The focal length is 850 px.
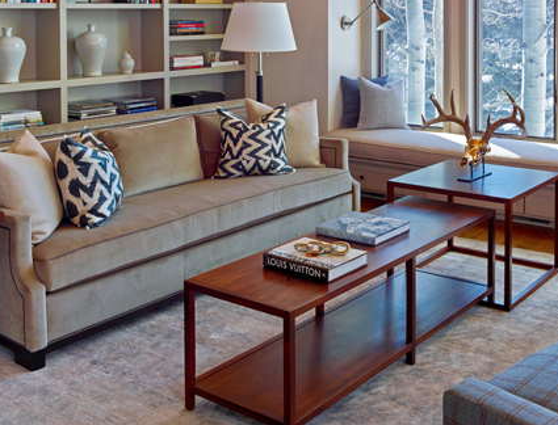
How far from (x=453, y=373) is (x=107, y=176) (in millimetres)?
1826

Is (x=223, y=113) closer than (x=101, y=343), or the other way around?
(x=101, y=343)

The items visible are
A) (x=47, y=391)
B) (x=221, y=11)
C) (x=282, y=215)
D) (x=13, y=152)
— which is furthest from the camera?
(x=221, y=11)

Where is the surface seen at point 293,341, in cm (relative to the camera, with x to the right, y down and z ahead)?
(5, 42, 272)

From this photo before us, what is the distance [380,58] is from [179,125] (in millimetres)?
2809

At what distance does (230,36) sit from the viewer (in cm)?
580

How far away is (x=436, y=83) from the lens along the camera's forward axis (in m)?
6.84

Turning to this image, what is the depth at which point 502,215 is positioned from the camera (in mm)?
5833

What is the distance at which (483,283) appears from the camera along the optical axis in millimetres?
4215

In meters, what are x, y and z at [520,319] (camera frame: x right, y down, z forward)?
(1.15, 0.51, 3.94)

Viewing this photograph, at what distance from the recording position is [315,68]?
6.93m

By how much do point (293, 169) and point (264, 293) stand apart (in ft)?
7.55

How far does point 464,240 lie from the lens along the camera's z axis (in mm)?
5371

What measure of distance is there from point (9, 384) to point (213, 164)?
2.00 m

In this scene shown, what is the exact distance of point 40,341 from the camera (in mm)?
3555

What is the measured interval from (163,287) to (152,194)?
2.09 feet

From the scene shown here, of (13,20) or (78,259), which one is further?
(13,20)

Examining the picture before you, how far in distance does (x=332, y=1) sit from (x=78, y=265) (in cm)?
380

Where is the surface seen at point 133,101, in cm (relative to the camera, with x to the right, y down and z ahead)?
(-103, -78, 639)

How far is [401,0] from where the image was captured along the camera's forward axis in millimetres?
6992

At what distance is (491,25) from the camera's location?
6.53 meters

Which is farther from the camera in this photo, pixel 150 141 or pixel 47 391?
pixel 150 141

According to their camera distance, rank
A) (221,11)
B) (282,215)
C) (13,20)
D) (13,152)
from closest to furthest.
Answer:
(13,152) < (282,215) < (13,20) < (221,11)
